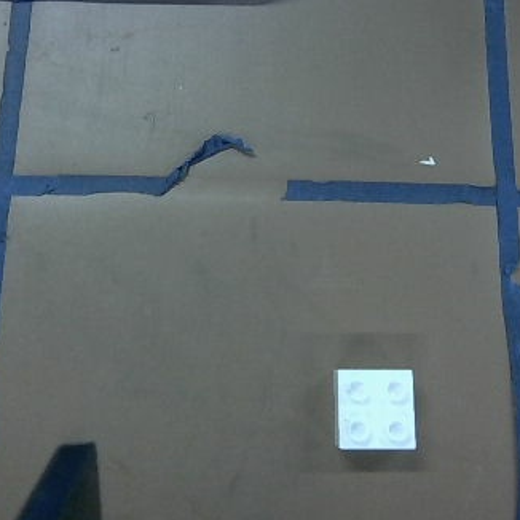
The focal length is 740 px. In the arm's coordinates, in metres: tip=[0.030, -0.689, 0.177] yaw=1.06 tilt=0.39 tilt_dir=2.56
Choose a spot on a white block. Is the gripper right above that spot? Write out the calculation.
White block: at (374, 397)
Where the gripper would land: (284, 429)
Offset right in the picture ≈ 0.037 m
Offset up in the picture ≈ 0.012 m
Picture right, in the arm's axes = (cos(yaw), sin(yaw)) = (cos(1.06), sin(1.06)) = (0.489, 0.872)
Picture up, in the arm's axes = (-sin(yaw), cos(yaw)) = (-0.872, 0.489)
Move = offset right · picture right + offset up · picture up = 0.037 · (0.489, 0.872) + 0.012 · (-0.872, 0.489) = (0.008, 0.038) m
Goal = tip + move = (0.030, -0.689) + (0.008, 0.038) = (0.038, -0.651) m
Length of the move = √(0.008² + 0.038²) = 0.039 m
Lined up (within 0.02 m)? 0.039 ≥ 0.02, so no
